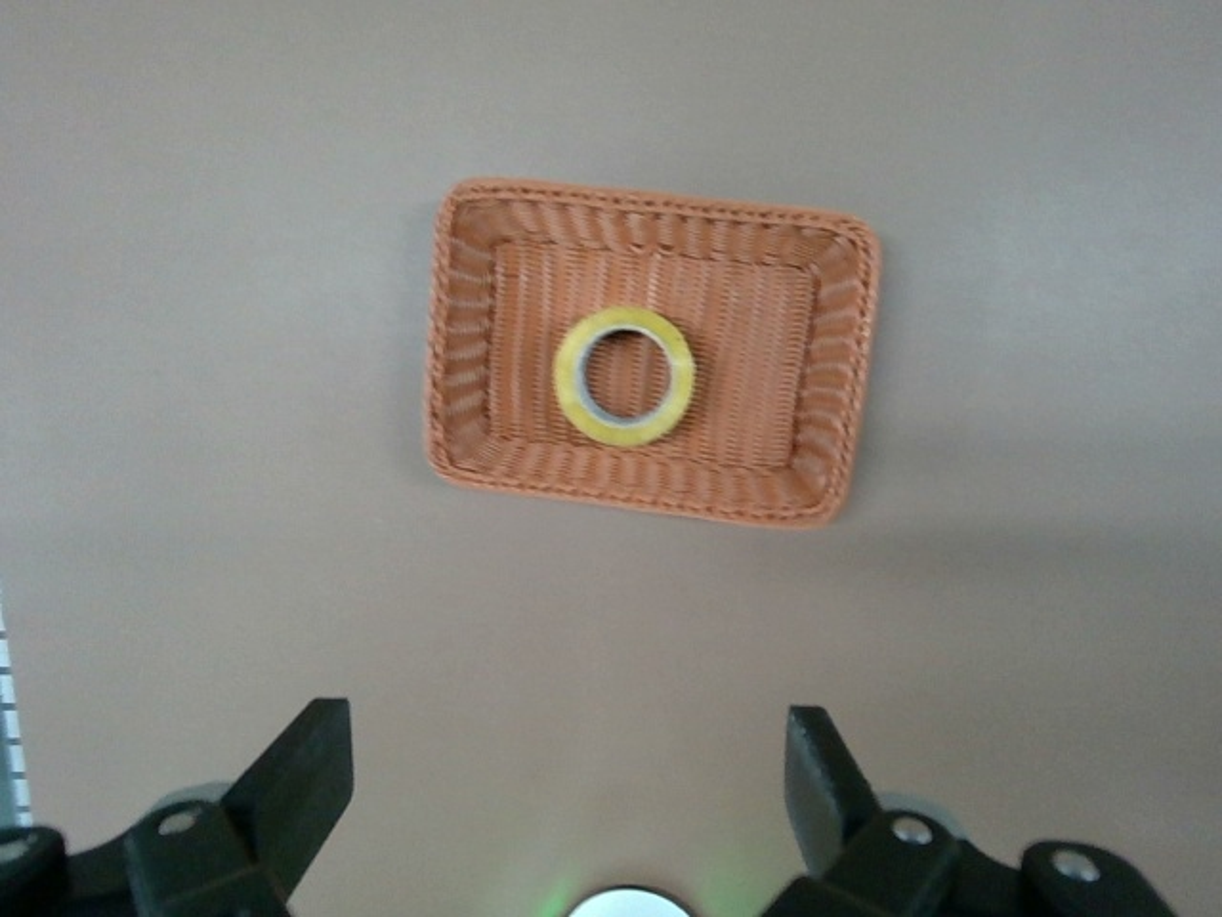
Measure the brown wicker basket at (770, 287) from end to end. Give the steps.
True size: about 34.5 cm
Edges: (431, 329), (866, 375)
Size in the image = sqrt((866 - 431)^2 + (375 - 329)^2) = 437 px
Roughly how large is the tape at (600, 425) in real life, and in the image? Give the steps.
True size: about 11.2 cm
Edges: (624, 306), (624, 446)
Size in the image = 446 - 306 = 140 px
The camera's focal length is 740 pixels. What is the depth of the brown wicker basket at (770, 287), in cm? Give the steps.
Distance from the camera = focal length * true size / size in the image = 740 * 34.5 / 437 = 58.4 cm
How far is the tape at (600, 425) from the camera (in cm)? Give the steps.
Distance from the camera = focal length * true size / size in the image = 740 * 11.2 / 140 = 59.2 cm
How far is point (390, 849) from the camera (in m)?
0.747
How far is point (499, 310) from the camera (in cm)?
64.8
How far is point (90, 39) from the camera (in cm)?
64.4
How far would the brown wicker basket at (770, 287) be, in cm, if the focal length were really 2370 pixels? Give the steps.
Distance from the camera = focal length * true size / size in the image = 2370 * 34.5 / 437 = 187.1 cm
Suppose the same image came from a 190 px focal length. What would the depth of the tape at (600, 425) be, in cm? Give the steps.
Distance from the camera = focal length * true size / size in the image = 190 * 11.2 / 140 = 15.2 cm
